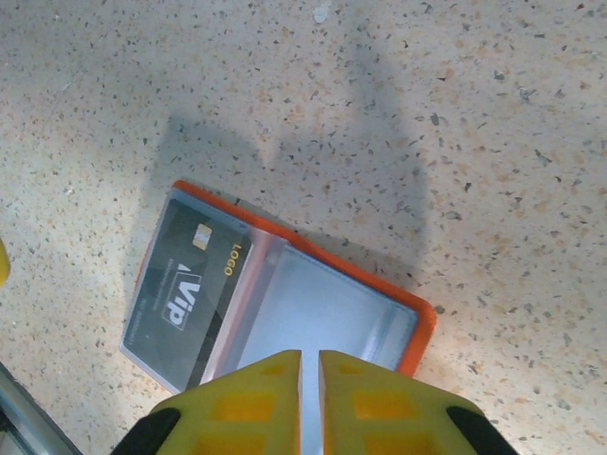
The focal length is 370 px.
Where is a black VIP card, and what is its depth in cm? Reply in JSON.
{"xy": [193, 270], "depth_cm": 18.0}
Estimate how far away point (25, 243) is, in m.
0.256
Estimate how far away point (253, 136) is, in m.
0.180
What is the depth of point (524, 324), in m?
0.132
